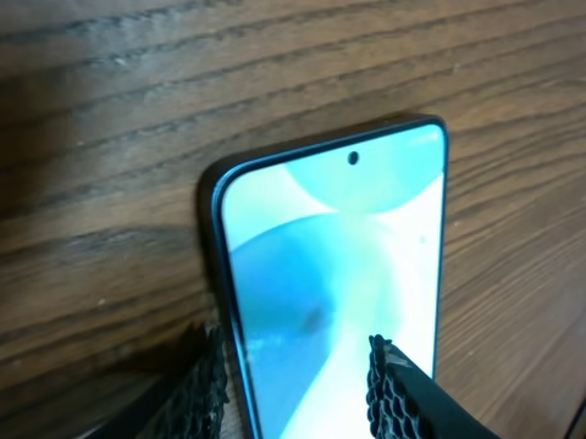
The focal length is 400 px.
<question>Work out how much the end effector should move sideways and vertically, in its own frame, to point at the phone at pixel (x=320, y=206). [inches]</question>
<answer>The gripper should go 0.2 in to the right and 1.3 in up.</answer>
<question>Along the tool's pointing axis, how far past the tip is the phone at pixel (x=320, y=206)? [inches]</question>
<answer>About 0.6 in along the axis.</answer>
